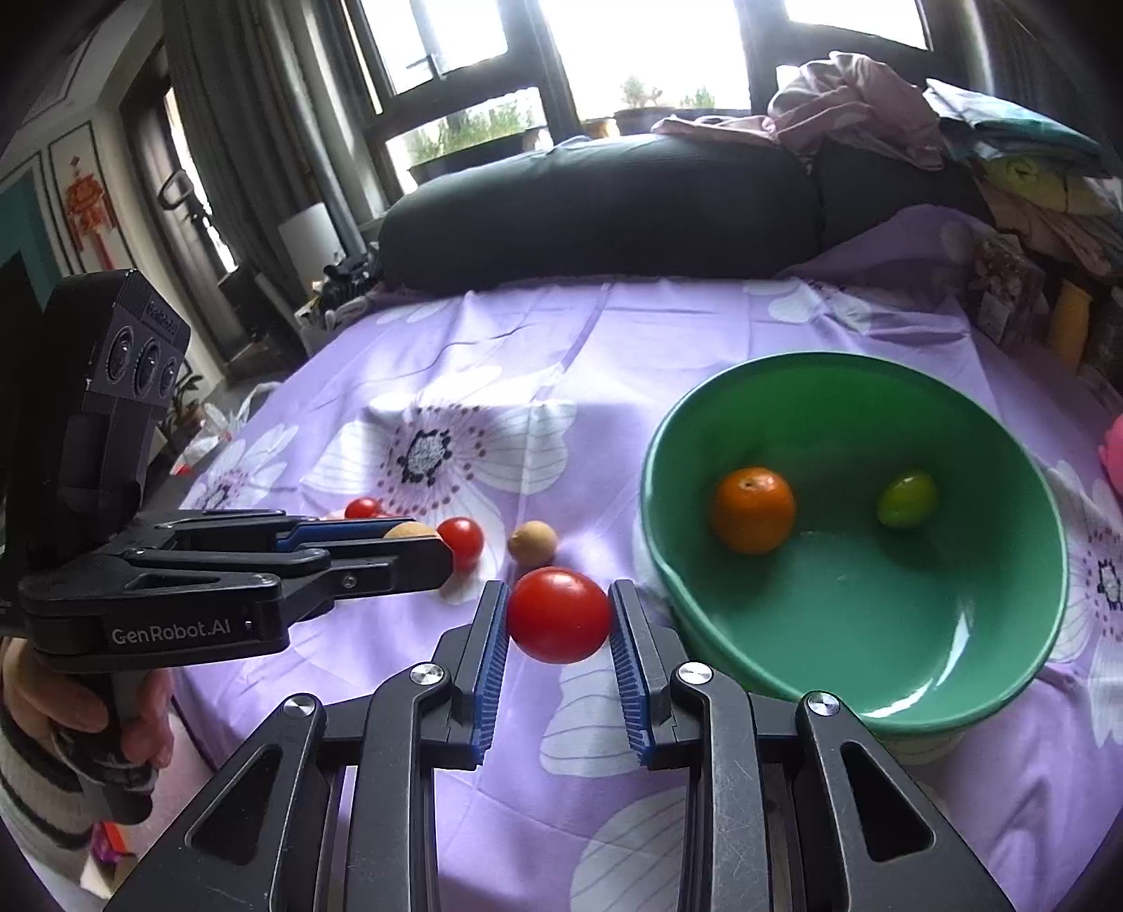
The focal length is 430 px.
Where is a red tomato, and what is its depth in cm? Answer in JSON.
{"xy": [559, 616], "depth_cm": 10.3}
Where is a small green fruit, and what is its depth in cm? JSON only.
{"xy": [907, 499], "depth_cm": 18.0}
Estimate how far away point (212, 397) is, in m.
1.836
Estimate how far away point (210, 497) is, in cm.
39.9
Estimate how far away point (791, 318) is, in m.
0.371
